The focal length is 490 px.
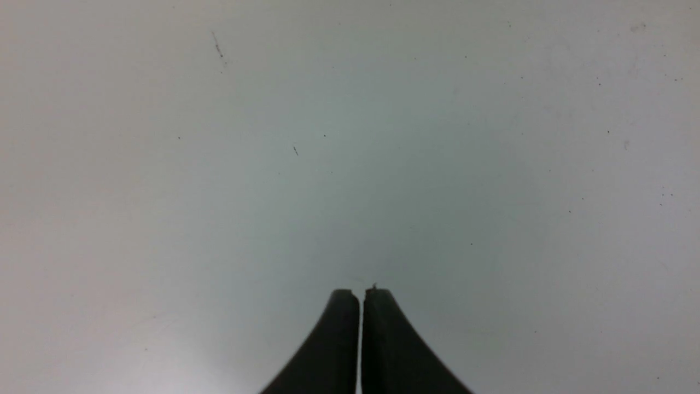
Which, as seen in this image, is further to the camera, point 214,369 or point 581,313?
point 581,313

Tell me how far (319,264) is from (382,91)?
106 millimetres

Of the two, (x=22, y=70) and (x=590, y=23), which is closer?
(x=22, y=70)

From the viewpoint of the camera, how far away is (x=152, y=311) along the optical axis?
24.3 centimetres

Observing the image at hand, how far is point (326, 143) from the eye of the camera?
27.4 cm

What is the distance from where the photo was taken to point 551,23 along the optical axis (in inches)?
12.27

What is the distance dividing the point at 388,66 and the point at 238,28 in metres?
0.088

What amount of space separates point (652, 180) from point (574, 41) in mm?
98

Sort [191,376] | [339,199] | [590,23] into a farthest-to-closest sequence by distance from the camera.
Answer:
1. [590,23]
2. [339,199]
3. [191,376]

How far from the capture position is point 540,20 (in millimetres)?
311

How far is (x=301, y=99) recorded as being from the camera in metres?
0.278

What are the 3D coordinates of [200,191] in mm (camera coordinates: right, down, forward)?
(-79, -6, 259)

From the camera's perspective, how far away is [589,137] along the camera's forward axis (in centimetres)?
29.8

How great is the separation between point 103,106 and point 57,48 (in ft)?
0.135

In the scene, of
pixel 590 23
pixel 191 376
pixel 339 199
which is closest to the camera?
pixel 191 376

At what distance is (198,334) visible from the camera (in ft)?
0.798

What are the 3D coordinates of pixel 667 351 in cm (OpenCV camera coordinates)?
(17.5, 8.3, 27.5)

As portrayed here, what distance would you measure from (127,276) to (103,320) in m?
0.023

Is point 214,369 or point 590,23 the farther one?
point 590,23

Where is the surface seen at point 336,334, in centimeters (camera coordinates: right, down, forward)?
(-0.3, 2.4, 9.2)

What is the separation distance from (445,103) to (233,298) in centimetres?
16.2

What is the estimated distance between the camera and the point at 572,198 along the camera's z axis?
288 mm

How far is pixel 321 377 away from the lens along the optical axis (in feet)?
0.253
